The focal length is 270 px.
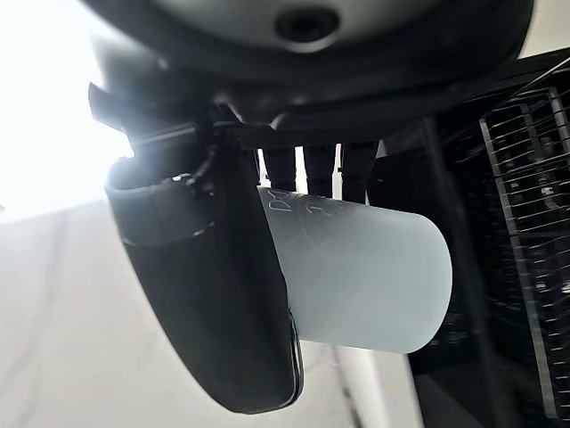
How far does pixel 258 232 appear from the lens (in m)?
0.075

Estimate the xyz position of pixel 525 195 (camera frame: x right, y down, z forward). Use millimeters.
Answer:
(349, -40, 387)

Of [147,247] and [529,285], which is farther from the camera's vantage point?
[529,285]

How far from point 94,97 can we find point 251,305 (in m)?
0.062

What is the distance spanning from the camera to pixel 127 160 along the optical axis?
2.52 inches

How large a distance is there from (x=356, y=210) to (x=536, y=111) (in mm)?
431

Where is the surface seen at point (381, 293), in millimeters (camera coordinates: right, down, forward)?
(41, 29, 112)

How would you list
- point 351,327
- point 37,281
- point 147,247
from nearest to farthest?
point 147,247
point 351,327
point 37,281

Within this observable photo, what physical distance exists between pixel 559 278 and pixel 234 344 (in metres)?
0.511

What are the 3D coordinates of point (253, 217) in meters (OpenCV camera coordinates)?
(-0.008, -0.002, 0.073)

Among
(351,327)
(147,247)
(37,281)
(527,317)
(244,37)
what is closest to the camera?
(244,37)

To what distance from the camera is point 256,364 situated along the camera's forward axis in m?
0.083

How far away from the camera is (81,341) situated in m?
0.590

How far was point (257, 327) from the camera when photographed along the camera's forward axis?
0.257 feet

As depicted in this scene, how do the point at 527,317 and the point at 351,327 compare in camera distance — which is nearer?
the point at 351,327

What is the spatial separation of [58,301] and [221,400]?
0.701 metres

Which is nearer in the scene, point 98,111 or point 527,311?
point 98,111

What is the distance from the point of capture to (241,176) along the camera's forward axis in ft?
0.226

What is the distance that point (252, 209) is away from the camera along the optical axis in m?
0.073

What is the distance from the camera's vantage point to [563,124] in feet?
1.179

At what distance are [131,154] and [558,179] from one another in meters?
0.532

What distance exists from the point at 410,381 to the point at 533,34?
0.507 metres

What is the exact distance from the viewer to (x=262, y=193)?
109 mm
